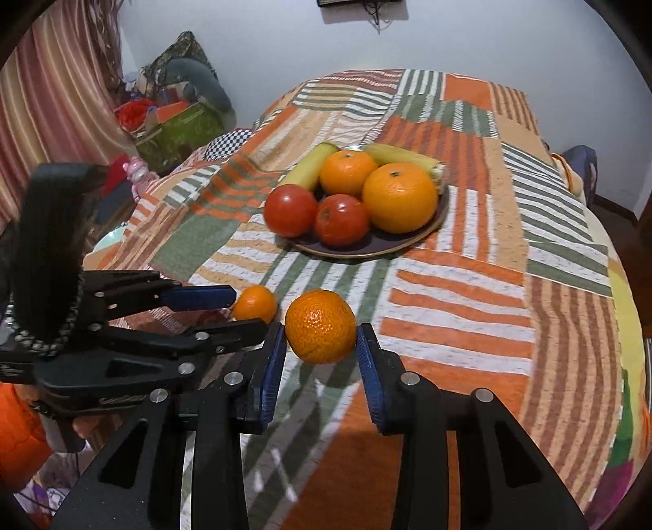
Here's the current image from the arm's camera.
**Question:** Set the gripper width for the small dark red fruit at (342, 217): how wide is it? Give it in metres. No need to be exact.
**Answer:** 0.05 m.

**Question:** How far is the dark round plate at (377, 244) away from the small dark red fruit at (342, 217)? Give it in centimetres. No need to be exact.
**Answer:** 4 cm.

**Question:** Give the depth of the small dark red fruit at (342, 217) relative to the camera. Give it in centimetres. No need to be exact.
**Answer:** 20 cm.

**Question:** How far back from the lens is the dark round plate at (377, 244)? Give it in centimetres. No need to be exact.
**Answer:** 22 cm.

